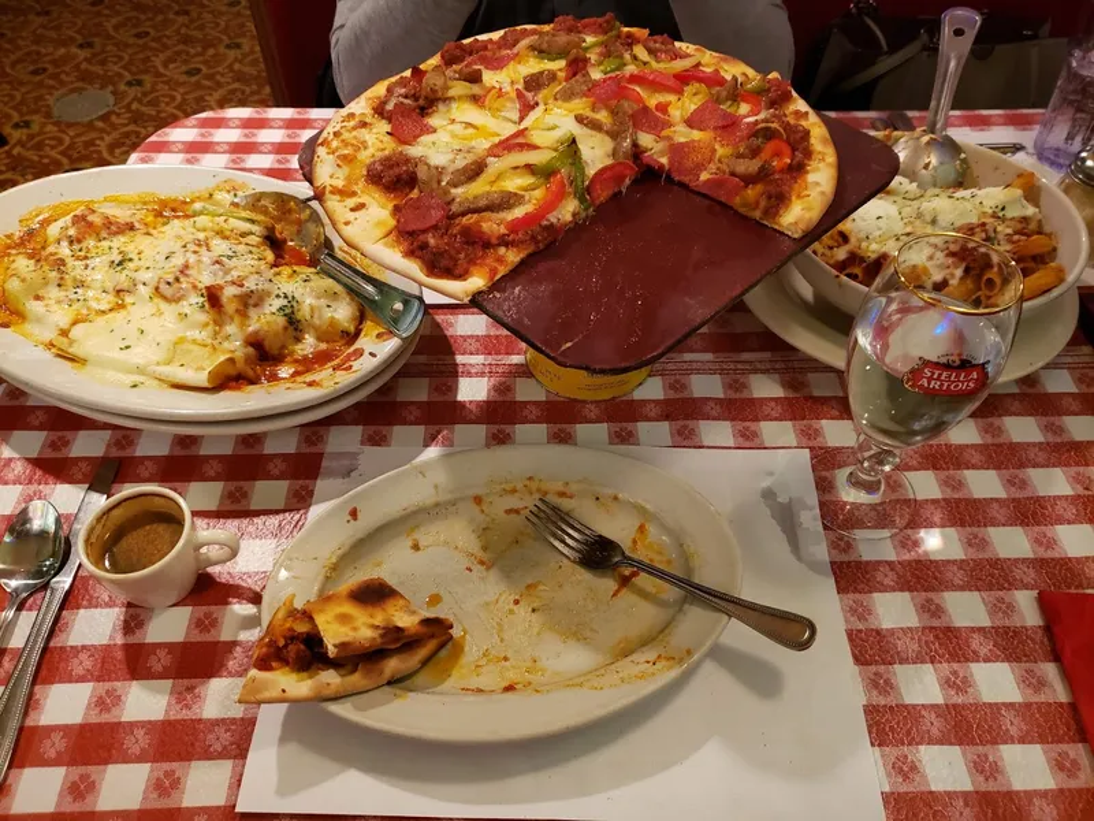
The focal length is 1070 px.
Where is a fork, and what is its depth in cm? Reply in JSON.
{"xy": [614, 556], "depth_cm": 62.5}
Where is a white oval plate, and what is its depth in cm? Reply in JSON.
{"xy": [505, 589], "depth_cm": 62.8}
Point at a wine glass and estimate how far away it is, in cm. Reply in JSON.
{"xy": [919, 367], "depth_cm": 58.5}
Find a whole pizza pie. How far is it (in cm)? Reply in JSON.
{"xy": [559, 147], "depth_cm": 76.2}
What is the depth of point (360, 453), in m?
0.71
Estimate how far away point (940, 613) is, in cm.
63.5
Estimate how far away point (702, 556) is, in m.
0.63
